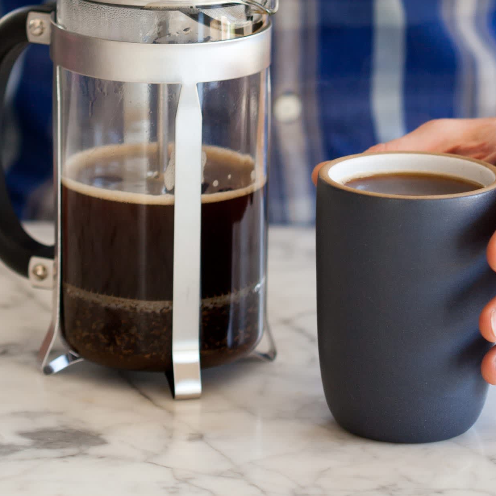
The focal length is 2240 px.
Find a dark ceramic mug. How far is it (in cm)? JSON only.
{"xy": [403, 297], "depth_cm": 88.9}
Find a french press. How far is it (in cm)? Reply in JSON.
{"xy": [142, 124], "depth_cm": 94.2}
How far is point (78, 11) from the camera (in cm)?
93.5
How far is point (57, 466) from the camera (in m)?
0.88
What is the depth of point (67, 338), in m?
0.96
